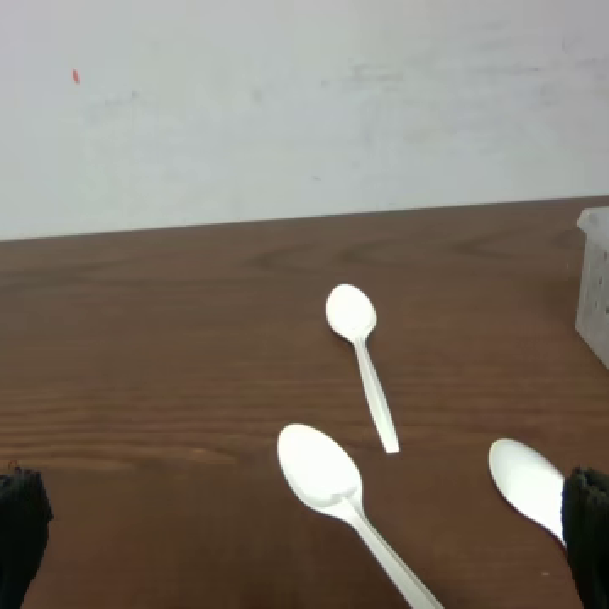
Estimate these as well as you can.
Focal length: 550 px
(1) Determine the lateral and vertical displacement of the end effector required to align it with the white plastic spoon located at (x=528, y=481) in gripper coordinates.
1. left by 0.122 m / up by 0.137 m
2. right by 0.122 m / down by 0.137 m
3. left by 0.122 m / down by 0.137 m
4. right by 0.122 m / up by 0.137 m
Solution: 2
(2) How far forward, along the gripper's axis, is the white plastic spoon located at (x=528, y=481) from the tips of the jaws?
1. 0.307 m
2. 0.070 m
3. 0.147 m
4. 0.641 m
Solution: 3
